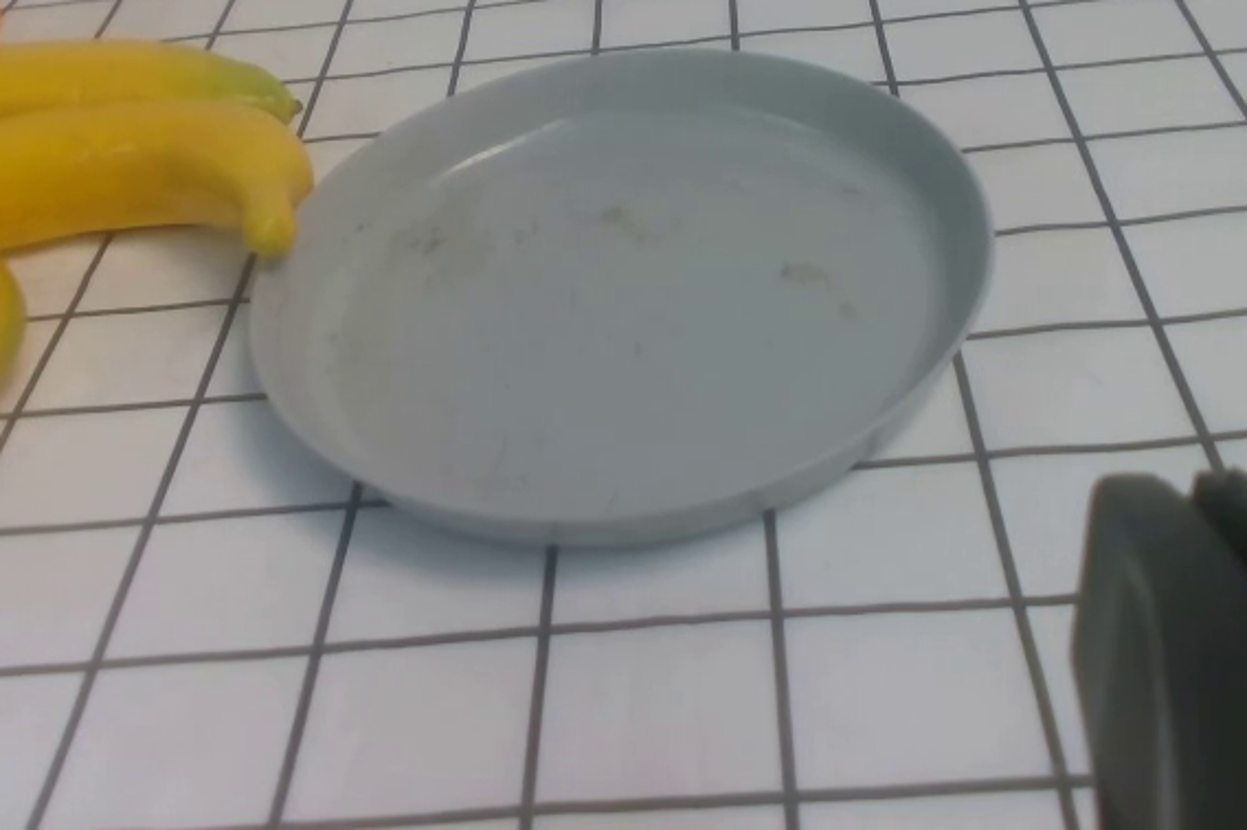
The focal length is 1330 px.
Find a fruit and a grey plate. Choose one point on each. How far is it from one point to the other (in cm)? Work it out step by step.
Fruit: pixel (77, 170), depth: about 38.8 cm
Grey plate: pixel (624, 297), depth: about 35.7 cm
Difference in the image plane: about 16.4 cm
Depth difference = 38.8 - 35.7 = 3.1 cm
Total distance = sqrt(difference in the image plane^2 + depth difference^2) = sqrt(16.4^2 + 3.1^2) = 16.7 cm
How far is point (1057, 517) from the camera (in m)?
0.287
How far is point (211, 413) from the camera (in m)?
0.346
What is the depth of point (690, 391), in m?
0.326
